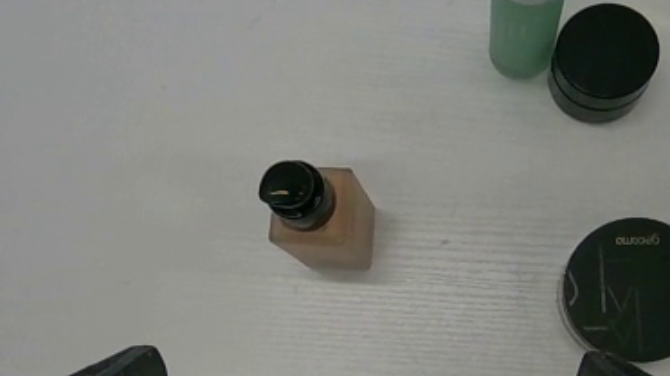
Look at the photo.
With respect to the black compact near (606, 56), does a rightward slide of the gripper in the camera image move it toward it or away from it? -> Toward it
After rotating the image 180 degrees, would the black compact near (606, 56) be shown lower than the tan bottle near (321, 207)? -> Yes
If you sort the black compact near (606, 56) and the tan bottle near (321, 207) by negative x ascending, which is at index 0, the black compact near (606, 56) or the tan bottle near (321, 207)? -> The black compact
